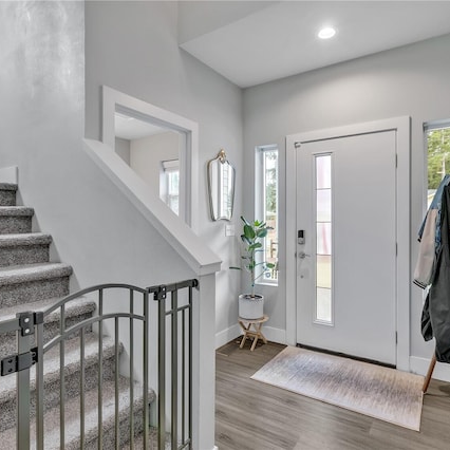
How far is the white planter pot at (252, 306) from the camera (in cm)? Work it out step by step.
Endpoints: (249, 293), (249, 319)
Actual size ≈ 25.3 cm
Size in the image = 319 - 293 = 26 px
Focal length ≈ 320 px
Distance = focal length · actual size / size in the image = 320 · 25.3 / 26 = 311.4 cm
